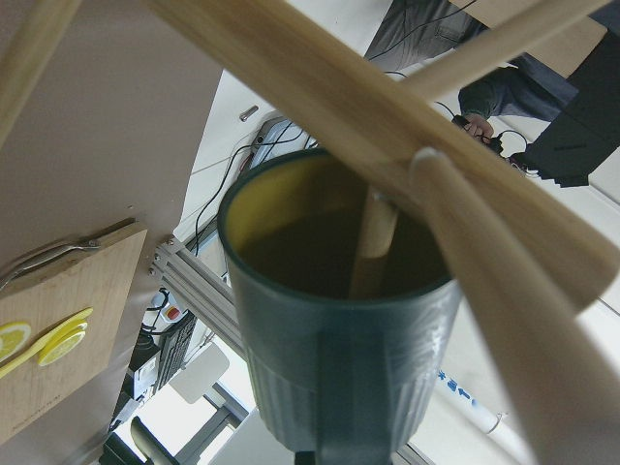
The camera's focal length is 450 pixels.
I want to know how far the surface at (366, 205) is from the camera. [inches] roughly 5.0 in
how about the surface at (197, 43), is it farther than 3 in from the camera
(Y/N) Y
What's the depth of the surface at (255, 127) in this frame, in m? roughly 0.861 m
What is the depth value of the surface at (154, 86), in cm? roughly 39.2 cm
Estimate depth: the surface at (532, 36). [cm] roughly 12.4 cm
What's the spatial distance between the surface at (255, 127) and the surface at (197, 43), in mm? roughly 753 mm
